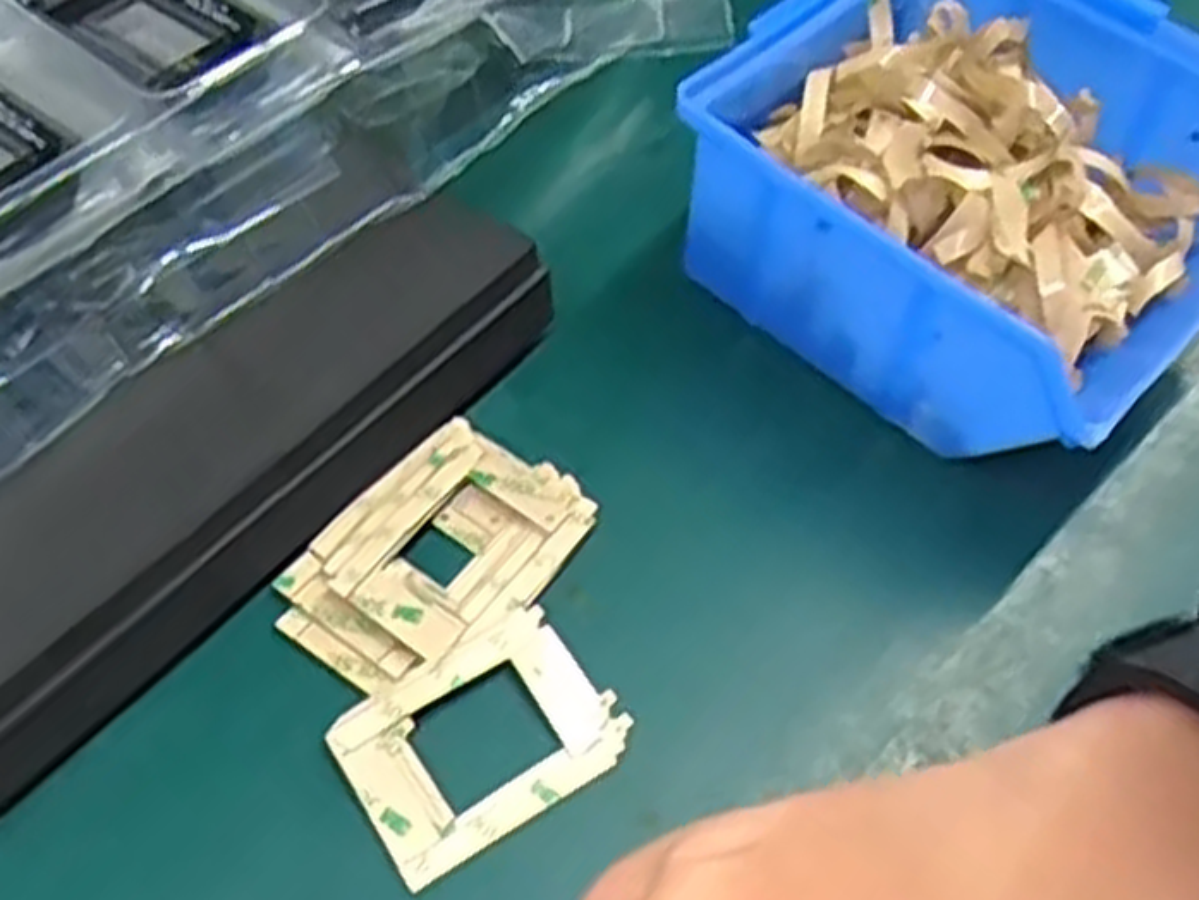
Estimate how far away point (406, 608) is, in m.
0.306
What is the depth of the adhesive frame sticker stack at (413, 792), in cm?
28.3
